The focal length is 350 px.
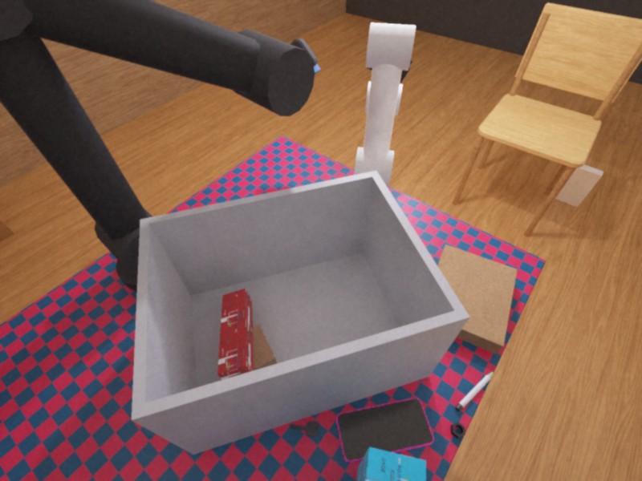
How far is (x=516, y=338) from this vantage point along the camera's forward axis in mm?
1398

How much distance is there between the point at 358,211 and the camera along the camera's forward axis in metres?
0.663

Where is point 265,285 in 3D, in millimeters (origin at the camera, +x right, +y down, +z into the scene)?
(-116, 94, 719)

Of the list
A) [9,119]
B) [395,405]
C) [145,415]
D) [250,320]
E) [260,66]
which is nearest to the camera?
[145,415]

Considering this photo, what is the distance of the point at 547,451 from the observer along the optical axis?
3.761ft

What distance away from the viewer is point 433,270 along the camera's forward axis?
477 millimetres

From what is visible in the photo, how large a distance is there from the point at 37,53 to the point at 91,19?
79 millimetres

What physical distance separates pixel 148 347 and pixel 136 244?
0.268m

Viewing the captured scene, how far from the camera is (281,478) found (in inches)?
20.04

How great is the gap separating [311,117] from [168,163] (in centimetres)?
101.9

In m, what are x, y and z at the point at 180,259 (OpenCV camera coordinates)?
(-0.250, 0.034, 0.618)

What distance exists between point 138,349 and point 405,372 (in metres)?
0.376

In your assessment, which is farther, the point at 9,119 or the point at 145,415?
the point at 9,119

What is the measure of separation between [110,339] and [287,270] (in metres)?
0.358

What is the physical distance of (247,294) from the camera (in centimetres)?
65.7

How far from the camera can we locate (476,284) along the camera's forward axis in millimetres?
678

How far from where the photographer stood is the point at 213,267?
26.02 inches

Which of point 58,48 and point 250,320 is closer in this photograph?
point 250,320

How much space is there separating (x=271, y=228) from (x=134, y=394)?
33.5 centimetres

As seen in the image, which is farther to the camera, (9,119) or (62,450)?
(9,119)

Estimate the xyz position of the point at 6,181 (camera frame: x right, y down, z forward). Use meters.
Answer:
(-1.848, -0.347, 2.037)

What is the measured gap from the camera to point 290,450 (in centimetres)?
53.1

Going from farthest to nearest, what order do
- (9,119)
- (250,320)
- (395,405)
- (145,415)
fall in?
1. (9,119)
2. (250,320)
3. (395,405)
4. (145,415)
